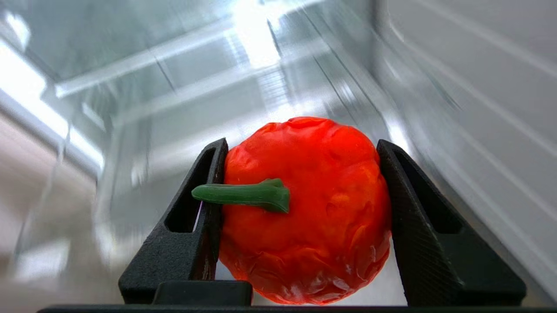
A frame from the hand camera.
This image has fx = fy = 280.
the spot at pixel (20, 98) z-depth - 38.9 cm
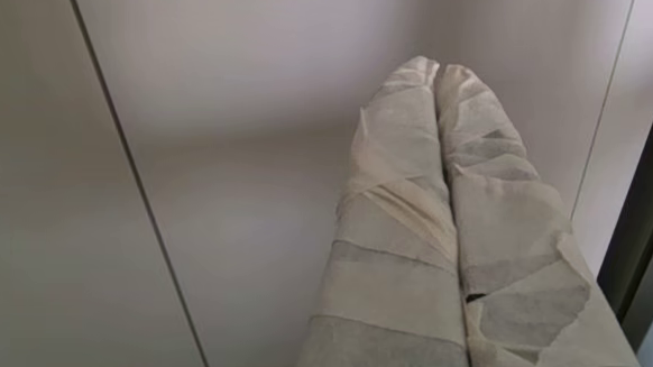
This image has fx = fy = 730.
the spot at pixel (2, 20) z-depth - 50.9 cm
